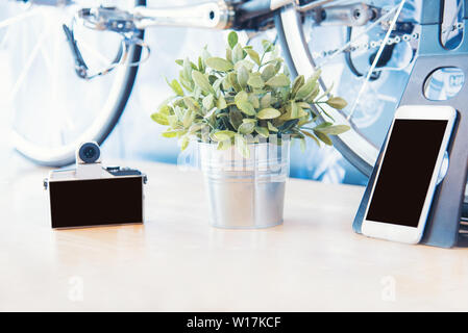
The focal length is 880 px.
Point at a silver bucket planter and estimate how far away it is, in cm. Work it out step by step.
Pixel: (245, 184)
Edge pixels: (210, 214), (289, 148)
Size in pixels = sqrt((289 - 210)^2 + (214 - 148)^2) = 103 px
Physical size ≈ 11.3 cm
Distance from the camera = focal length * physical size / size in pixels = 880 * 11.3 / 103 = 96.5 cm
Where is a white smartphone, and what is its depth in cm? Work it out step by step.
Pixel: (409, 173)
Edge pixels: (386, 238), (432, 105)
Size in pixels = sqrt((432 - 386)^2 + (238 - 105)^2) = 141 px
Physical size ≈ 14.8 cm
Distance from the camera = focal length * physical size / size in pixels = 880 * 14.8 / 141 = 92.4 cm
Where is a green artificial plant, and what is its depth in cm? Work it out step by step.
Pixel: (245, 100)
Edge pixels: (166, 100), (345, 104)
Size in pixels = sqrt((345 - 166)^2 + (104 - 100)^2) = 179 px
Physical size ≈ 19.3 cm
Distance from the camera = focal length * physical size / size in pixels = 880 * 19.3 / 179 = 94.9 cm
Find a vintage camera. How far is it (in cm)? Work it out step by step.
Pixel: (95, 193)
Edge pixels: (45, 187), (143, 194)
Size in pixels = sqrt((143 - 45)^2 + (194 - 187)^2) = 98 px
Physical size ≈ 10.9 cm
Distance from the camera = focal length * physical size / size in pixels = 880 * 10.9 / 98 = 97.9 cm
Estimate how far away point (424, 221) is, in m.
0.901
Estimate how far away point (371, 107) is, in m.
1.258
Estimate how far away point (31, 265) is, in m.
0.859
